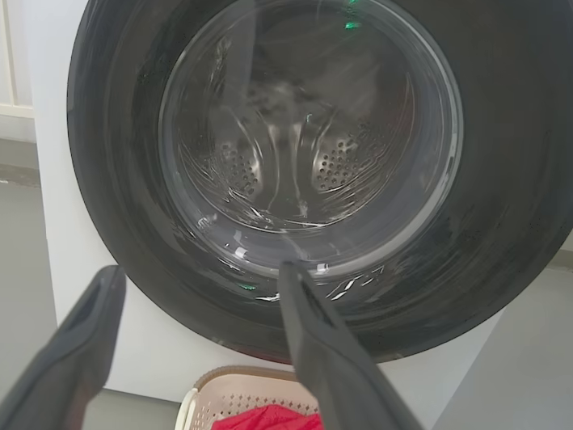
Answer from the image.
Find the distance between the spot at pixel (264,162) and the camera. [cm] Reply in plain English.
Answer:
Somewhere near 49.2 cm.
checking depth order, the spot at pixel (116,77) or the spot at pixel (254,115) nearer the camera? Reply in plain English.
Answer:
The spot at pixel (116,77) is closer to the camera.
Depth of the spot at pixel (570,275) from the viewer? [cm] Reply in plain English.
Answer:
Depth: 146.2 cm.
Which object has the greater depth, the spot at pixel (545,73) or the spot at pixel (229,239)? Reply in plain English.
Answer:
Looks like the spot at pixel (229,239).
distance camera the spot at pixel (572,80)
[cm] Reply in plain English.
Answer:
Looks like 38.3 cm.
